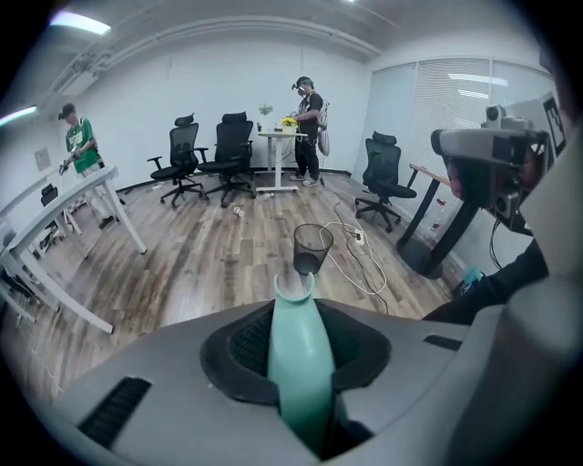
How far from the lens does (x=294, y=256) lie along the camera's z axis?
85.4cm

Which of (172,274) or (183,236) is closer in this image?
(172,274)

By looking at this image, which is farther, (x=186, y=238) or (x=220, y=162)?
(x=220, y=162)

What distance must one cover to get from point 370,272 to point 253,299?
2.713 ft

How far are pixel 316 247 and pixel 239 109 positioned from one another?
2678 mm

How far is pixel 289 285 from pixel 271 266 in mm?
186

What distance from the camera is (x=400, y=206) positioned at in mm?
1855

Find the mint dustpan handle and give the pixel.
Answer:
(301, 359)

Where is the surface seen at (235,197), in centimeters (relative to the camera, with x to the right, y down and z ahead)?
(-73.2, -45.6, 166.6)

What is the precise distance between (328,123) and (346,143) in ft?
1.92

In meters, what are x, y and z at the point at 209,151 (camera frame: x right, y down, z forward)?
(-1.607, -1.566, 2.190)

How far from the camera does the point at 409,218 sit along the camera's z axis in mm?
1655

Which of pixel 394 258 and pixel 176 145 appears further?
pixel 176 145

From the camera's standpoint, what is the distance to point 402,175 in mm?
1694

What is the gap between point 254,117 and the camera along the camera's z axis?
1978mm

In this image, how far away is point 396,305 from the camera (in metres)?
0.71

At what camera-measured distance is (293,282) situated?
32.56 inches

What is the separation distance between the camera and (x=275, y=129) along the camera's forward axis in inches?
59.64
